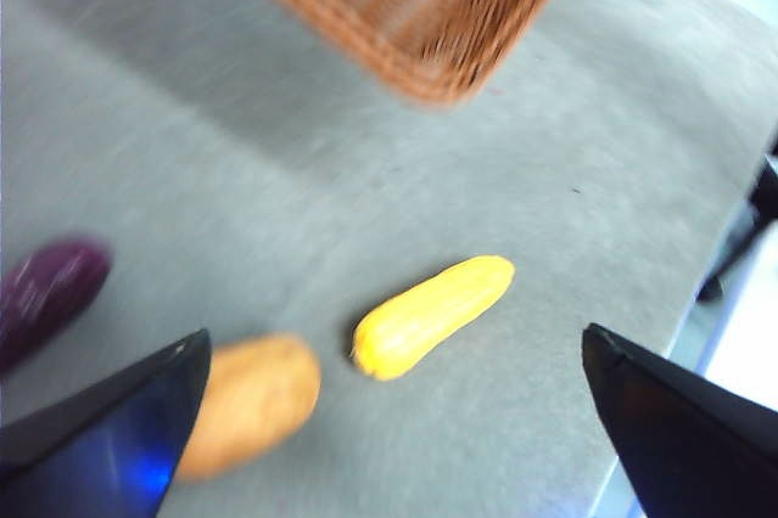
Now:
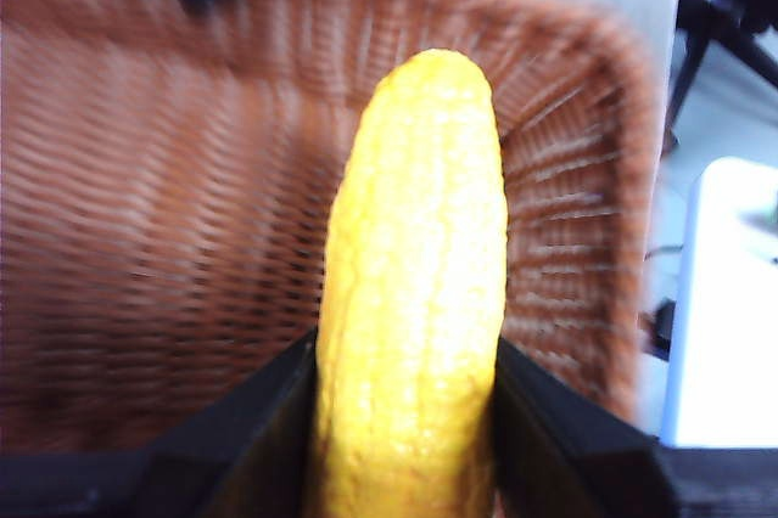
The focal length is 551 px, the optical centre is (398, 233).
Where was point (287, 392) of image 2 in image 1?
on the gripper
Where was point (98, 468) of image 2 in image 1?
on the gripper
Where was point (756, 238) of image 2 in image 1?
out of view
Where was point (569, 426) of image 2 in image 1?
on the gripper
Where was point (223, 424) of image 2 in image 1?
on the gripper
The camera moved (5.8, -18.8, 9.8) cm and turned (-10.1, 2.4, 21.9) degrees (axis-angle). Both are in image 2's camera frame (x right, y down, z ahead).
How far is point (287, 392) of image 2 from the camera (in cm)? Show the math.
Match in image 1: it moves with the camera, so can't triangulate
Depth ≈ 10.0 cm
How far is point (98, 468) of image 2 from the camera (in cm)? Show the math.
Match in image 1: it moves with the camera, so can't triangulate
Depth ≈ 5.6 cm
